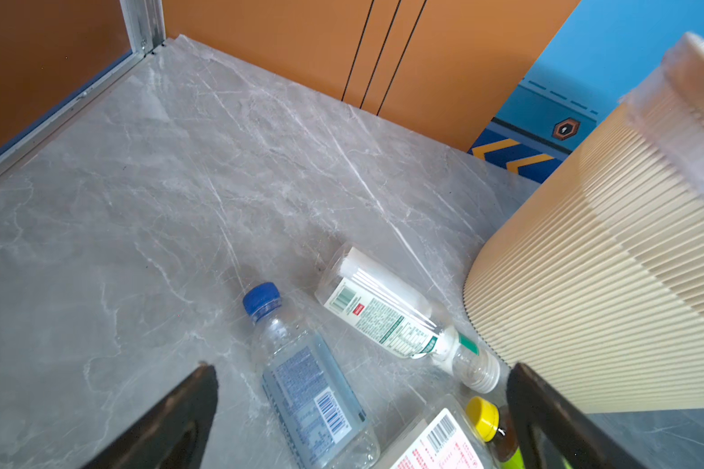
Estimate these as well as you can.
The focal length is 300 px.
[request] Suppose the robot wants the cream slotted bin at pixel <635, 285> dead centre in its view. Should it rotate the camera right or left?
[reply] Right
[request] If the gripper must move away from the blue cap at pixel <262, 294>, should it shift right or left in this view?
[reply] Right
